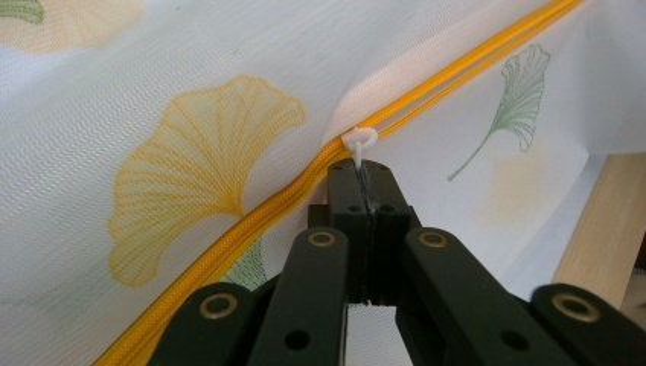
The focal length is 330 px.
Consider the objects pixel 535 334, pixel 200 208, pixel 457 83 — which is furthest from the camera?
pixel 457 83

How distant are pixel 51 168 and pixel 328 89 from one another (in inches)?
3.38

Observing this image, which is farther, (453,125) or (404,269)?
(453,125)

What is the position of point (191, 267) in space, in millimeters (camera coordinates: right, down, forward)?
(-37, 24, 93)

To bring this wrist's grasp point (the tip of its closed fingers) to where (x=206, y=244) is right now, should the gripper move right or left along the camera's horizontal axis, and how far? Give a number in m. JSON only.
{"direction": "left", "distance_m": 0.043}

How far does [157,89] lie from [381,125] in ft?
0.26

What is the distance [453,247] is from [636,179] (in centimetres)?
25.9

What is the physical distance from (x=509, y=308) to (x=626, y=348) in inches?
0.64

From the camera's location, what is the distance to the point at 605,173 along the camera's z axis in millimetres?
219

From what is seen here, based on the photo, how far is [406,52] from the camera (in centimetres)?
13.0

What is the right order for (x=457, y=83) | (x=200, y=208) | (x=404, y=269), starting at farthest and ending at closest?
(x=457, y=83), (x=200, y=208), (x=404, y=269)

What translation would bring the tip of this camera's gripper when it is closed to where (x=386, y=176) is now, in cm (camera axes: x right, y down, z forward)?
(0.9, -0.4, -1.2)

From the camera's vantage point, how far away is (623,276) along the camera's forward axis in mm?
211

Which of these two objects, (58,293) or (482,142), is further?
(482,142)

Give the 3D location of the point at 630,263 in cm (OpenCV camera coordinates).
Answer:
(20.2, 5.3, 21.7)

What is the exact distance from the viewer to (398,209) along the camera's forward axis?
8.2 cm

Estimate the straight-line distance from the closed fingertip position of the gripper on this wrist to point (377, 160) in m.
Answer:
0.02

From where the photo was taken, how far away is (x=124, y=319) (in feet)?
0.31

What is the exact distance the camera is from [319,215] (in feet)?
0.31

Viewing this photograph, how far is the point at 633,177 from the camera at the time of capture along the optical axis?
0.23m

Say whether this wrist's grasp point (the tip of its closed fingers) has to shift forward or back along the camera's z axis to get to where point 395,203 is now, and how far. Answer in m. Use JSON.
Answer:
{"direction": "back", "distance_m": 0.027}

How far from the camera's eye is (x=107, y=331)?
100 millimetres

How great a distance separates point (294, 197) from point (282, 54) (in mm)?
45

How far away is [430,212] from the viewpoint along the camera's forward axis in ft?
0.48

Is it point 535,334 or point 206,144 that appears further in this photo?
point 206,144

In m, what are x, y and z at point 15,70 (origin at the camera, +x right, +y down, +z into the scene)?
(-0.090, -0.033, 0.096)

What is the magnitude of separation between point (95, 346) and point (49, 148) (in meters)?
0.06
